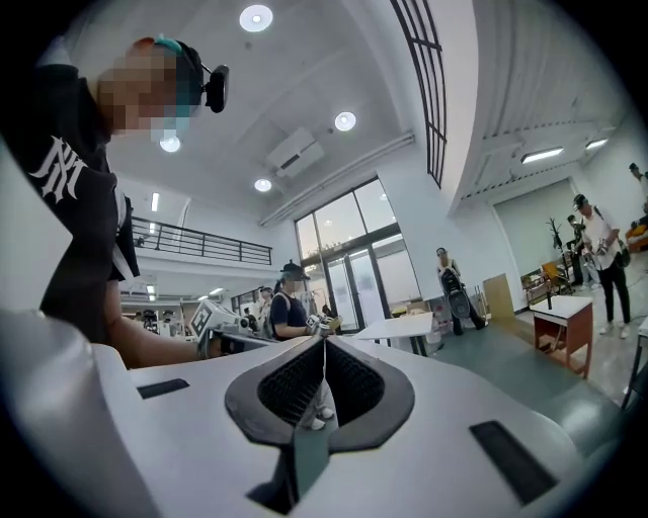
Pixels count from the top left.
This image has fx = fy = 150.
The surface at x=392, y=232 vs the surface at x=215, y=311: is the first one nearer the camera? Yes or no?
No.
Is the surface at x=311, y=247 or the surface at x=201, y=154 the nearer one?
surface at x=201, y=154
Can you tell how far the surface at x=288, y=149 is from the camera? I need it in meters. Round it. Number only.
3.3
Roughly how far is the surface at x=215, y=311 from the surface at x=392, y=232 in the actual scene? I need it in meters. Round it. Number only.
4.1
